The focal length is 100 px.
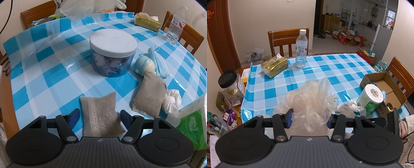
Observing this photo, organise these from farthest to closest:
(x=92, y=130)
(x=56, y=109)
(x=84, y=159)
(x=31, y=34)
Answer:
(x=31, y=34), (x=56, y=109), (x=92, y=130), (x=84, y=159)

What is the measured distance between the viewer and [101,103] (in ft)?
0.518

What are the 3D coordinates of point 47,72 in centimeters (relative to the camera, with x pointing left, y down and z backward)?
(13.1, -4.1, -21.0)

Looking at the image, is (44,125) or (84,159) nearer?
(84,159)

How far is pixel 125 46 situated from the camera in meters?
0.158

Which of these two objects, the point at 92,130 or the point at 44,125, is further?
the point at 92,130

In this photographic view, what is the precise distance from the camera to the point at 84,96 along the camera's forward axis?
17.4 centimetres

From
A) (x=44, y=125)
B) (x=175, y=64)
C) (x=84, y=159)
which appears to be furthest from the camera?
(x=175, y=64)

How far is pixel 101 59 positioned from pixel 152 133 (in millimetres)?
149

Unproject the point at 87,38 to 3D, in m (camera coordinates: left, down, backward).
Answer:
(0.043, -0.169, -0.289)

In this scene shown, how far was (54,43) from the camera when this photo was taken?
0.908ft

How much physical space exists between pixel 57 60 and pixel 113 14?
1.345 ft

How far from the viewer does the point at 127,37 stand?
177mm

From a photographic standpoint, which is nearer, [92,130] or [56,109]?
[92,130]

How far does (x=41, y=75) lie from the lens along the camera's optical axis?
0.206 m

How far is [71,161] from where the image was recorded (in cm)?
3.9

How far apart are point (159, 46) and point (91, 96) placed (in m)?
0.327

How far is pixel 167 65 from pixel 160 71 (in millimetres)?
85

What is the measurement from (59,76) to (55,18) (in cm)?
23.8

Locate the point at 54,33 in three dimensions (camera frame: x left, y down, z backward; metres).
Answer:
(0.165, -0.200, -0.275)

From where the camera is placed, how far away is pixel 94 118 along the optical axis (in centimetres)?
15.2

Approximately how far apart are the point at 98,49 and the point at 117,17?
17.29 inches

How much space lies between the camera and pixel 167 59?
0.853ft
